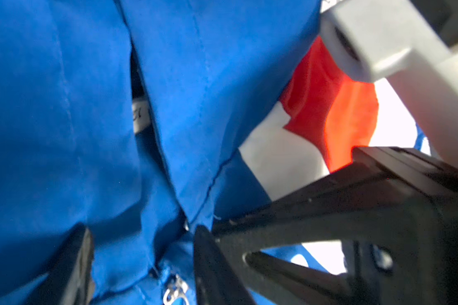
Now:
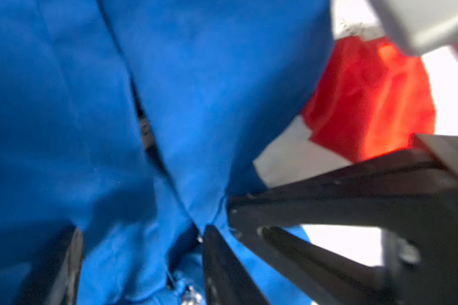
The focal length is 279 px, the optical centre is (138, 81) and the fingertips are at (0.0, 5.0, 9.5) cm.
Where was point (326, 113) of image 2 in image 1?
[301, 100]
